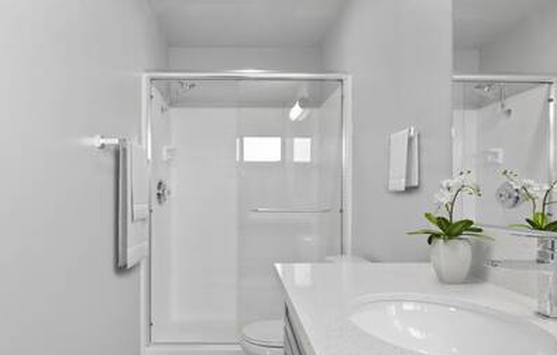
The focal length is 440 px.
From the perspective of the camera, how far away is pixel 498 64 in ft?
4.39

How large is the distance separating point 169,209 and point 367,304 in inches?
90.9

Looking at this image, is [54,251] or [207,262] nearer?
[54,251]

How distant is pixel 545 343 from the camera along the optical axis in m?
0.86

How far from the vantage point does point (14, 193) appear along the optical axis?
3.80 feet

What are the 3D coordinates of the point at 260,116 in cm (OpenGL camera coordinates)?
(-13, 41, -303)

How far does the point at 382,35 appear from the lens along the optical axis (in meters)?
2.34

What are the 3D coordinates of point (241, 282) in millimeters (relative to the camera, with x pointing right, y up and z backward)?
(-266, -748, -3067)

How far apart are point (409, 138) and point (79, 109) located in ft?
4.45

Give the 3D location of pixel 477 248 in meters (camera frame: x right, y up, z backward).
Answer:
(0.63, -0.23, -1.44)

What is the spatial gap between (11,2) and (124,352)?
1.82 m

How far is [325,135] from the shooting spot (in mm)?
3021

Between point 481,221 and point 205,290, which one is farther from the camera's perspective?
point 205,290

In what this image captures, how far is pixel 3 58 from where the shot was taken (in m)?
1.11

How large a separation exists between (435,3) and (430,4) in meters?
0.03

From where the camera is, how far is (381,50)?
7.75ft

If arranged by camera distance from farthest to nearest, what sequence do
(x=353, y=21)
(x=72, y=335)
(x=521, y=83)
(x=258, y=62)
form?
(x=258, y=62), (x=353, y=21), (x=72, y=335), (x=521, y=83)

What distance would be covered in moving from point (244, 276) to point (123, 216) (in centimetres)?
122

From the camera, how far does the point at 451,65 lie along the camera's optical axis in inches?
62.9

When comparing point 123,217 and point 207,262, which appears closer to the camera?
point 123,217

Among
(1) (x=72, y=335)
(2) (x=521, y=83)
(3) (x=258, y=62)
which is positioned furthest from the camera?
(3) (x=258, y=62)

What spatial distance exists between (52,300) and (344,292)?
961mm

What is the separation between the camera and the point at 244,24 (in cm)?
343
